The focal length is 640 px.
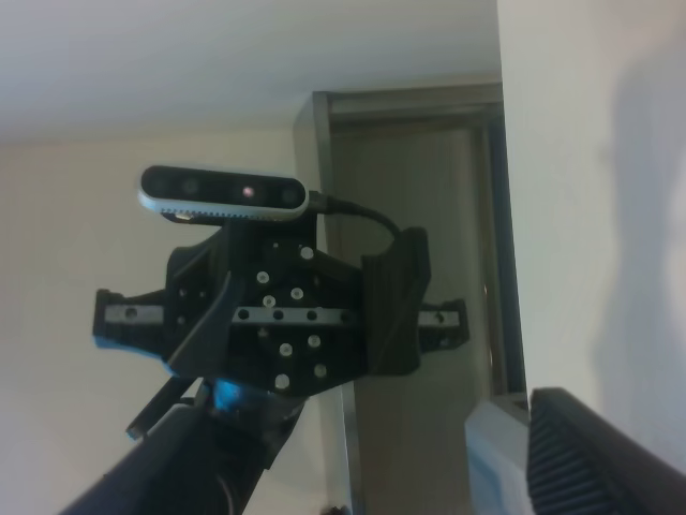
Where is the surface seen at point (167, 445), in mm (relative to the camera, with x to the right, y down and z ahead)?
(-27, 29, 102)

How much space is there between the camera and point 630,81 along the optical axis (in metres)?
0.44

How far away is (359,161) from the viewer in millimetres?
1133

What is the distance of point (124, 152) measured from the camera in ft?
3.37

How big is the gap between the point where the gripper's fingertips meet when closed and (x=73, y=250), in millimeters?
973

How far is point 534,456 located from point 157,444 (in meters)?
0.06

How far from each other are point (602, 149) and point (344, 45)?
418 millimetres

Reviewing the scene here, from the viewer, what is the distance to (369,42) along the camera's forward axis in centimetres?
80.8

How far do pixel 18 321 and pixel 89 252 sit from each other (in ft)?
0.47

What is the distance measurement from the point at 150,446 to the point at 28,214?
39.27 inches

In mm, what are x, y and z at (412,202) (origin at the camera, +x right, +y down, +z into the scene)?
(130, -106, 1152)

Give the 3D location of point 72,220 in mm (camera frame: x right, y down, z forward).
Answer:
(-410, -63, 1000)

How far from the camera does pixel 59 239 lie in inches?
39.20

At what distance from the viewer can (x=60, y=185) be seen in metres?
1.00

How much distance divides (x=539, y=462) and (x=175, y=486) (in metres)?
0.06

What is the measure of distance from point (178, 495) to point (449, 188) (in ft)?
3.61

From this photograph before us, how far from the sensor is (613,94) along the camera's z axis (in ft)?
1.51

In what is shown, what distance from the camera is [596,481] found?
0.09 m

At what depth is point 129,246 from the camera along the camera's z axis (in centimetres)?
101.4
